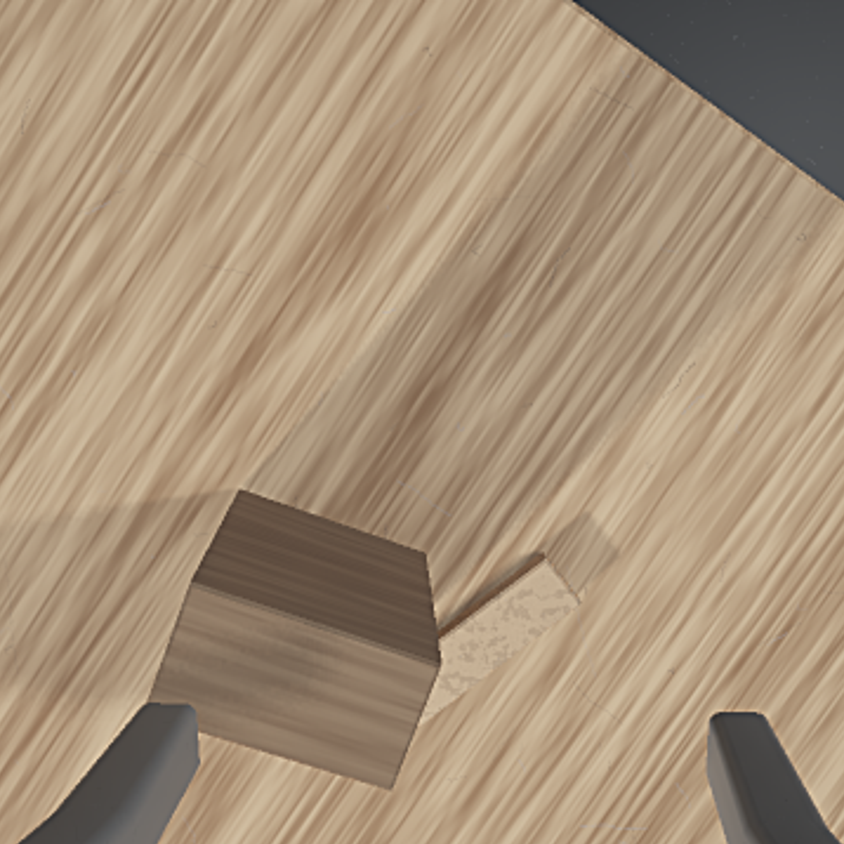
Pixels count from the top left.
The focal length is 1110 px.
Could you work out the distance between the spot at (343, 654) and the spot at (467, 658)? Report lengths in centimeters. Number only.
8.5
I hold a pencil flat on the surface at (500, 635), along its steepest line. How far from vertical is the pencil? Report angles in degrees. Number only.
90
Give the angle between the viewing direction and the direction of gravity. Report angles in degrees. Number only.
10
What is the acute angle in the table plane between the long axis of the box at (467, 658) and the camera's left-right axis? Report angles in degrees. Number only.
38
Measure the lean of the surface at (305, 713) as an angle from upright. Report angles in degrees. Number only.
90
